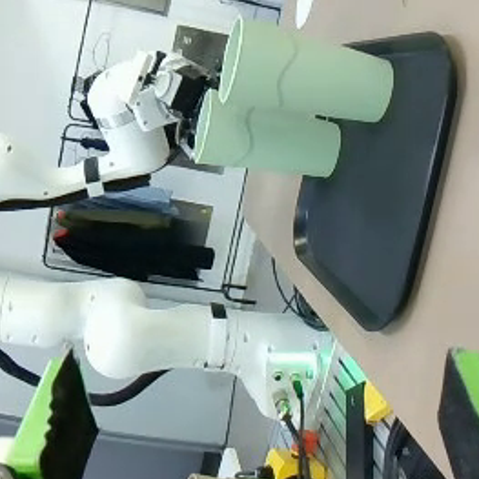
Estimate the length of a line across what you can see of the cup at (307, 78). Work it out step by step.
Physical size ~ 7.1 cm
Edges: (302, 112), (313, 38)
Size in the image = sqrt((313 - 302)**2 + (112 - 38)**2) = 75 px
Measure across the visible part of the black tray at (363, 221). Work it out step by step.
Physical size ~ 26.3 cm
Edges: (340, 302), (409, 35)
Size in the image = sqrt((409 - 340)**2 + (302 - 35)**2) = 276 px
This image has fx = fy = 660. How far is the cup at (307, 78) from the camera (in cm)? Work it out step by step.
Depth = focal length * physical size / size in the image = 660 * 7.1 / 75 = 62.5 cm
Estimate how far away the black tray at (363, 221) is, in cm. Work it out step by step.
Depth = focal length * physical size / size in the image = 660 * 26.3 / 276 = 62.9 cm
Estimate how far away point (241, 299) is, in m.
4.50
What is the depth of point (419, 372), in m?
0.49
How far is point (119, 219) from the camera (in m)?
4.17
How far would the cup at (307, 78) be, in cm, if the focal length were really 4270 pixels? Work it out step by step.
Depth = focal length * physical size / size in the image = 4270 * 7.1 / 75 = 404.2 cm
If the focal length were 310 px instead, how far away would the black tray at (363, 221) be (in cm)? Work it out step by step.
Depth = focal length * physical size / size in the image = 310 * 26.3 / 276 = 29.5 cm
